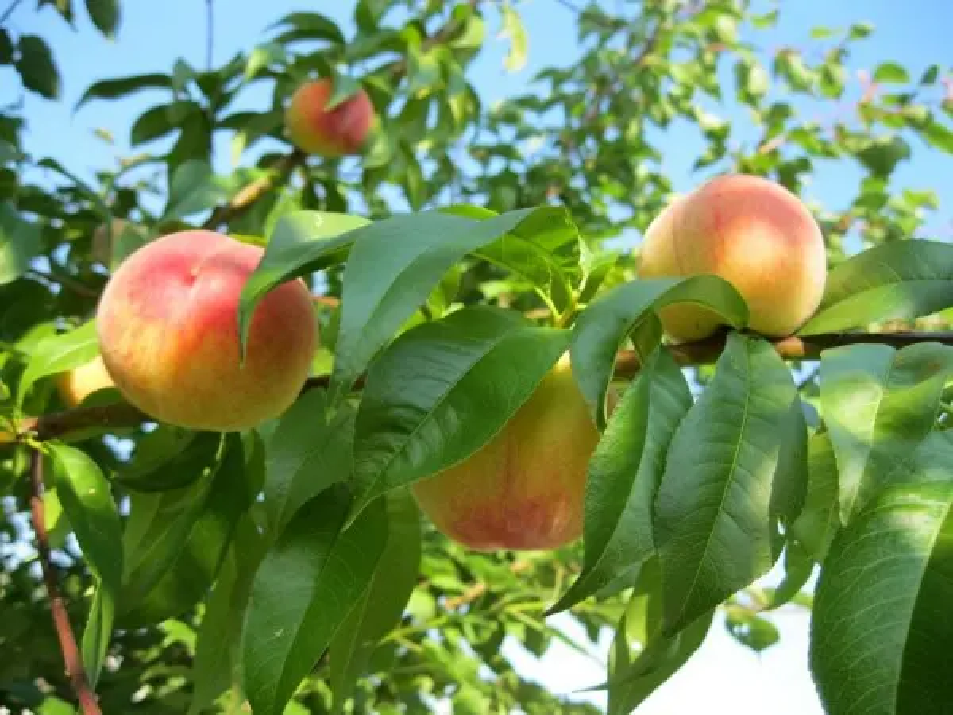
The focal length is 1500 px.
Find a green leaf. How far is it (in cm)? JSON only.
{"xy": [725, 482], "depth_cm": 39.9}
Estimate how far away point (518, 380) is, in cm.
43.4
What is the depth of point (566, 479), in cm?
49.8
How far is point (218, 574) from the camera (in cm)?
59.6
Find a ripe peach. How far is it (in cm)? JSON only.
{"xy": [202, 334], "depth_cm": 53.0}
